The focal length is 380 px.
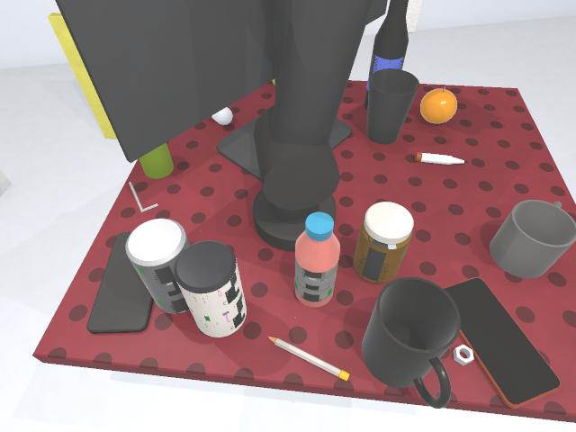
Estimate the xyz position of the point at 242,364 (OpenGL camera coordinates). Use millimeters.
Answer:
(-54, -177, -453)

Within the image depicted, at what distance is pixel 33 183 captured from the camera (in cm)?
199.3

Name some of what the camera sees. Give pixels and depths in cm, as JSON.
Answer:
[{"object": "jar", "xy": [382, 241], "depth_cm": 44.7}, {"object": "bottle", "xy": [316, 261], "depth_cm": 41.9}, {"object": "pencil", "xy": [310, 358], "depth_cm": 44.8}, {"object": "mug", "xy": [415, 327], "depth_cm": 46.6}]

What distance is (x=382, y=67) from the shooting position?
2.281 feet

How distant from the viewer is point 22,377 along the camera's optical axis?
1.36 m

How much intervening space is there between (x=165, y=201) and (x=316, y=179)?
28.8 cm

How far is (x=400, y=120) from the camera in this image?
665 millimetres

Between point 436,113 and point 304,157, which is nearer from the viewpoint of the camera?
point 304,157

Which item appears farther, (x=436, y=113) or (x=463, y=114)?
(x=463, y=114)

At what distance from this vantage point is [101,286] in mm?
513

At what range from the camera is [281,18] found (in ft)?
1.69

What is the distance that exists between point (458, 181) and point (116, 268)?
558 mm

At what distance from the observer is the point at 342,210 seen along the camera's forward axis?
1.988ft

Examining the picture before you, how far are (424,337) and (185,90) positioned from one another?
1.391 feet

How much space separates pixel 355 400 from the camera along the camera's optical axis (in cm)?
129.8

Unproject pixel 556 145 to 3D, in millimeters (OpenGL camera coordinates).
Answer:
(1514, 398, -2138)

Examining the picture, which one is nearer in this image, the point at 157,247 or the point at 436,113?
the point at 157,247

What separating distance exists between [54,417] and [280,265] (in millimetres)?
1229
